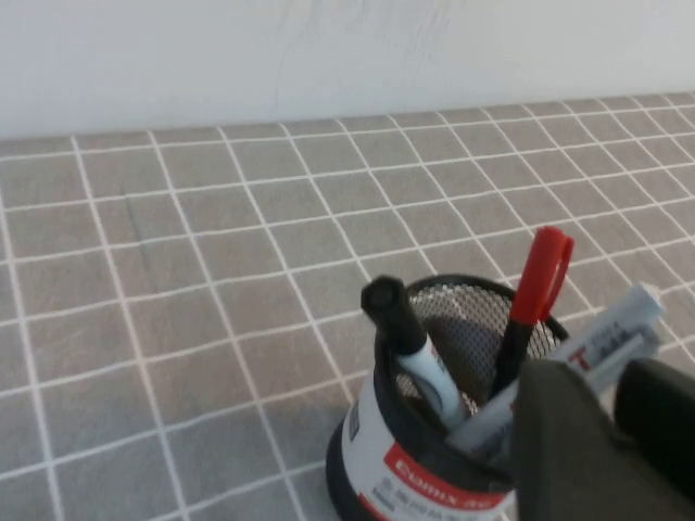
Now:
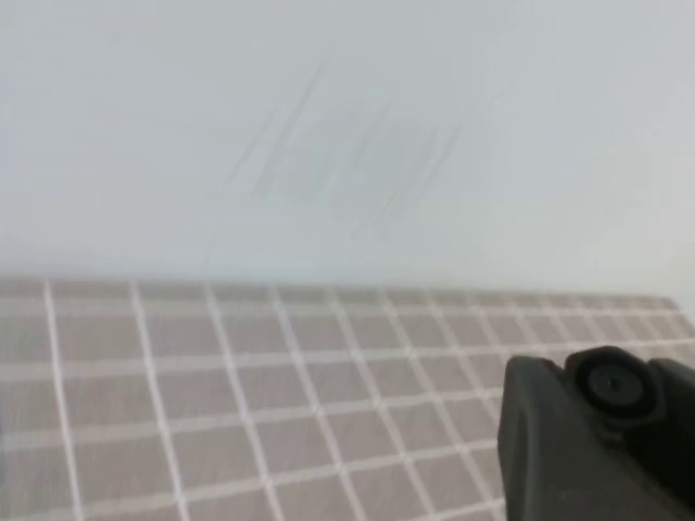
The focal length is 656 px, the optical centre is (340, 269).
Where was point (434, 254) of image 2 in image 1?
[485, 65]
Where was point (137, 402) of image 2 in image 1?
[240, 210]
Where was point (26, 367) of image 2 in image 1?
[148, 190]
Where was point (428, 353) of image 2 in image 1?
[487, 157]
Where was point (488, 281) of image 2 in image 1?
[542, 89]
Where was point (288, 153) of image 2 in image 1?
out of view
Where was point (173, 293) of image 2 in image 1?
[253, 126]
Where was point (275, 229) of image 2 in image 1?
[332, 54]
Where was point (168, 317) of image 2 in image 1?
[253, 145]
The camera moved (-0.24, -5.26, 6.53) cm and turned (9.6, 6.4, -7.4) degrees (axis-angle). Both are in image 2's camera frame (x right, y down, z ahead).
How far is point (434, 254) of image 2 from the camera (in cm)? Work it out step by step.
Same point in image 1: (485, 65)
Lens distortion: small
Corrected for the turn = (485, 65) rotated by (-9.6, -6.4, 7.4) degrees = (423, 198)
Disparity in y = 198 − 254 = -56 px
Pixels from centre = 198 − 269 = -71 px
Depth = (focal length × move down − pixels from centre × move ahead) ÷ disparity = (656 × (-5.26) − (-71) × 6.53) ÷ (-56) = (-3450.56 − (-463.63)) ÷ (-56) = -2986.93 ÷ (-56) = 53.3 cm
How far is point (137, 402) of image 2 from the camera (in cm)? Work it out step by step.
Same point in image 1: (240, 210)
Lens distortion: small
Corrected for the turn = (240, 210) rotated by (-9.6, -6.4, 7.4) degrees = (165, 302)
Disparity in y = 302 − 402 = -100 px
Pixels from centre = 302 − 269 = 33 px
Depth = (focal length × move down − pixels from centre × move ahead) ÷ disparity = (656 × (-5.26) − 33 × 6.53) ÷ (-100) = (-3450.56 − 215.49) ÷ (-100) = -3666.05 ÷ (-100) = 36.7 cm
